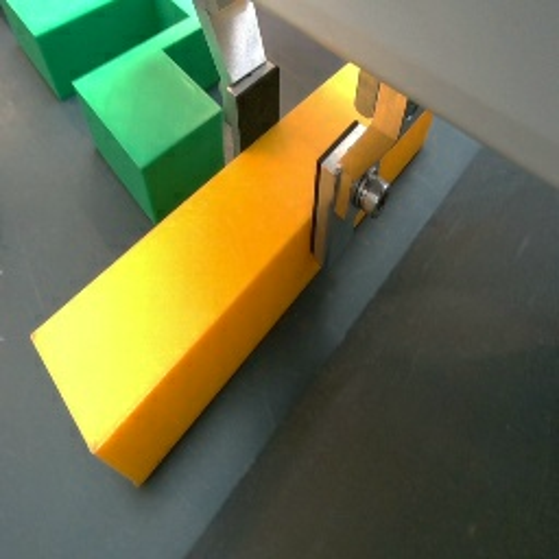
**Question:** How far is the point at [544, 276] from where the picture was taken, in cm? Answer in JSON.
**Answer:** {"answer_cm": 9.9}

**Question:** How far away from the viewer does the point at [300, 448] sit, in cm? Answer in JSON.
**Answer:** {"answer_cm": 10.8}

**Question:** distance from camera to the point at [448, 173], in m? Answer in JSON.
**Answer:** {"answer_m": 0.192}

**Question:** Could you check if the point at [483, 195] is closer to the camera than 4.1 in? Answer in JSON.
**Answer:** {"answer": false}

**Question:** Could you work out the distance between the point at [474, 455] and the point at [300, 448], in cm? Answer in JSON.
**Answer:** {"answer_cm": 5.0}

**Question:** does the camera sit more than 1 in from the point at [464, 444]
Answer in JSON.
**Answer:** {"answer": true}

